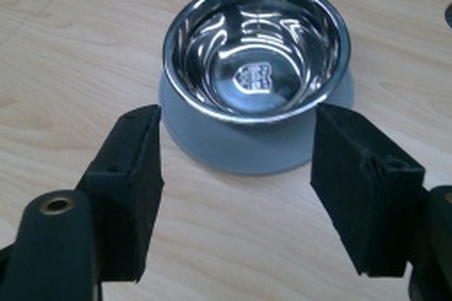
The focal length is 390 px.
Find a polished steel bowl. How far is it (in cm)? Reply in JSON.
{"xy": [257, 45], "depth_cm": 33.0}
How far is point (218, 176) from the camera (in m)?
0.291
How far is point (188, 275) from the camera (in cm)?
25.8
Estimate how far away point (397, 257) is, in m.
0.075
